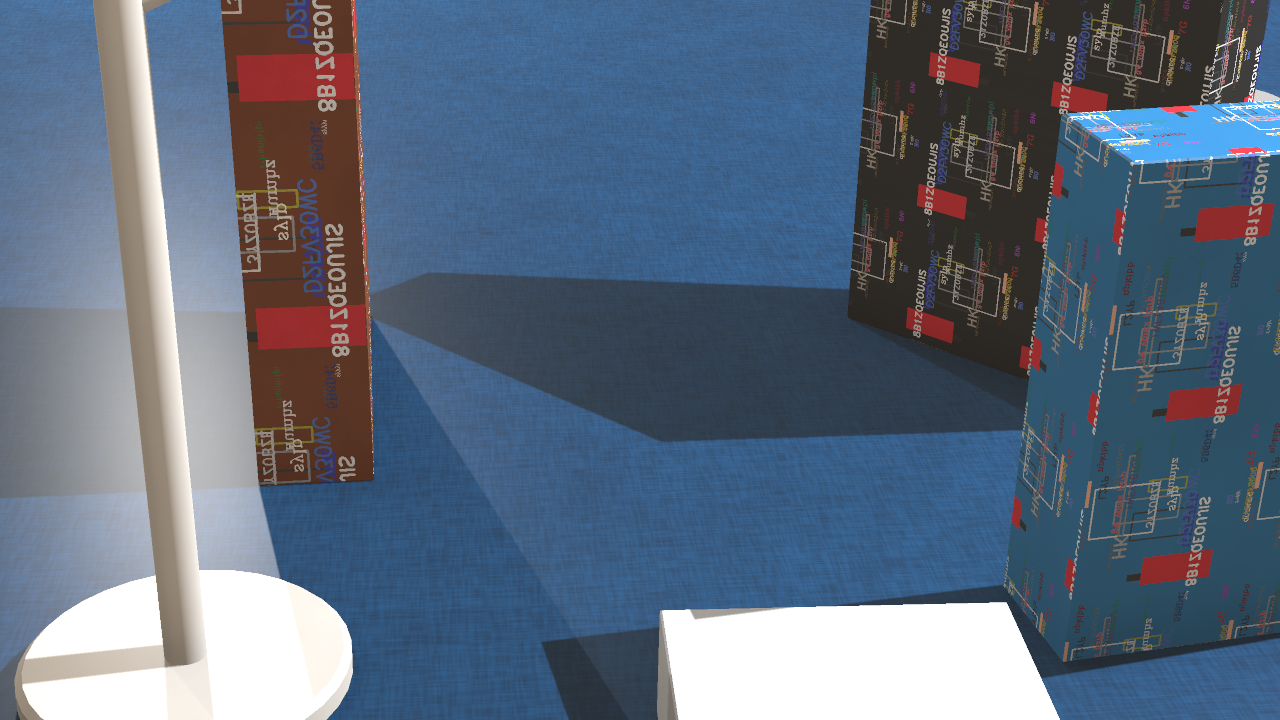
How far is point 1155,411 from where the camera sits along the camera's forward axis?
2.349ft

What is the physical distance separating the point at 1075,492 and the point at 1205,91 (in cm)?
24.9

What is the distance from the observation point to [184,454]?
688 mm

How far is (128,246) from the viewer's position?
647 mm

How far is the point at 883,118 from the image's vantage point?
1006mm

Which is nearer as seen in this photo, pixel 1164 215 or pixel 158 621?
pixel 1164 215

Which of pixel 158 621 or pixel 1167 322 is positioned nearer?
pixel 1167 322

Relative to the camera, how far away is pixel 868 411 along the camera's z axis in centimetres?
96.1

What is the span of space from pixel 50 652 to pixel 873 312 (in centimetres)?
50.9

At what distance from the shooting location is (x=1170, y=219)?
680 millimetres

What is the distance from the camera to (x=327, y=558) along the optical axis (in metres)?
0.82

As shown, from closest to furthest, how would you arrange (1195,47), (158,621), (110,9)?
(110,9), (158,621), (1195,47)

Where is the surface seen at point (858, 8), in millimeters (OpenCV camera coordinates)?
(200, -321, 1694)

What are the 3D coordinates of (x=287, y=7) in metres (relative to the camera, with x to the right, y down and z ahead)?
(-0.149, -0.149, 0.782)

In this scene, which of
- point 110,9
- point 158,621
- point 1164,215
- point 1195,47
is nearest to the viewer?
point 110,9

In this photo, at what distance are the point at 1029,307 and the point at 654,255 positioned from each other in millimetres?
260

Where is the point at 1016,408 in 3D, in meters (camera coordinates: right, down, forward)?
(0.196, 0.025, 0.967)

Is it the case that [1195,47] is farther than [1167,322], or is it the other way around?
[1195,47]

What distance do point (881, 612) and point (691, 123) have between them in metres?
0.73

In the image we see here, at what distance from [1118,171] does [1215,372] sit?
95 mm

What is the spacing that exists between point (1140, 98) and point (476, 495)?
374 mm

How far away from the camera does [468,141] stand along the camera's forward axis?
1.34 metres

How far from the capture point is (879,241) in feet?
3.39
